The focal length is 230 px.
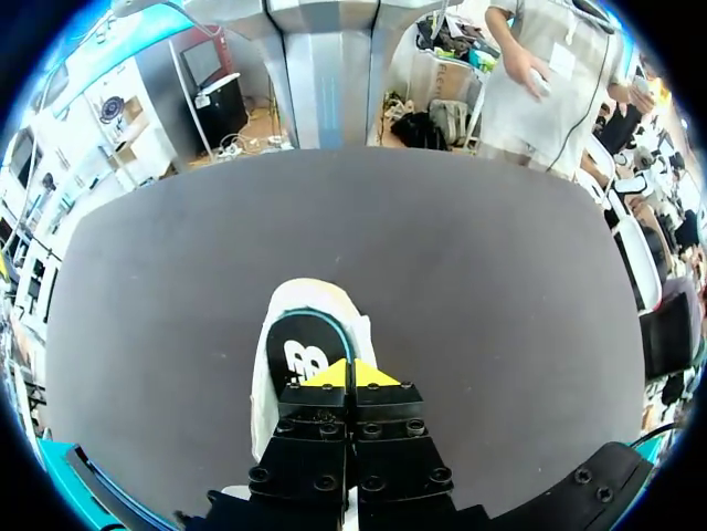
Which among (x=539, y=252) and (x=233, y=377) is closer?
(x=233, y=377)

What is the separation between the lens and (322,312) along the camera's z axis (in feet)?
0.475

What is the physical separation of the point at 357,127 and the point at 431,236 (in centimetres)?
54.4

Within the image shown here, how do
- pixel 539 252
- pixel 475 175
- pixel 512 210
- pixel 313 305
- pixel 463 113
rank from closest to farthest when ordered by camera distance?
pixel 313 305 < pixel 539 252 < pixel 512 210 < pixel 475 175 < pixel 463 113

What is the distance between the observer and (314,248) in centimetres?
28.6

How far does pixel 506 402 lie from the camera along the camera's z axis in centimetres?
19.8

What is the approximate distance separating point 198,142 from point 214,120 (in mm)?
249

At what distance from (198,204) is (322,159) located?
0.747 ft

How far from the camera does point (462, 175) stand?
35.5 cm

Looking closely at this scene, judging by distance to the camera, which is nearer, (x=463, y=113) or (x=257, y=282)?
(x=257, y=282)

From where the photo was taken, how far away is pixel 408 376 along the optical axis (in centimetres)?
21.9

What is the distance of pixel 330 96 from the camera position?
1.642 ft

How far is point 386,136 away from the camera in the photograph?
1.636m

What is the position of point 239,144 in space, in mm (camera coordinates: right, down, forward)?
(-955, -1079, 1614)

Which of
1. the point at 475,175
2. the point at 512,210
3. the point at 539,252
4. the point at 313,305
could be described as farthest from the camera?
the point at 475,175

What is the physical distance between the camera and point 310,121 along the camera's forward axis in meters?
0.591

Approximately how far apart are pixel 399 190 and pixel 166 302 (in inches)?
14.88

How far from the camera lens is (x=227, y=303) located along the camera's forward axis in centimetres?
25.2

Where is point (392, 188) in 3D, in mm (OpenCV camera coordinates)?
(62, -124, 333)

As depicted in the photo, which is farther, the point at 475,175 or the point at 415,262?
the point at 475,175

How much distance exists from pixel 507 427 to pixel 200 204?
552 mm

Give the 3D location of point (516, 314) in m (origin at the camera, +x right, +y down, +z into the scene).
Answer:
(0.215, 0.056, 0.245)

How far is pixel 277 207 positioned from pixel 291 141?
60.1 cm
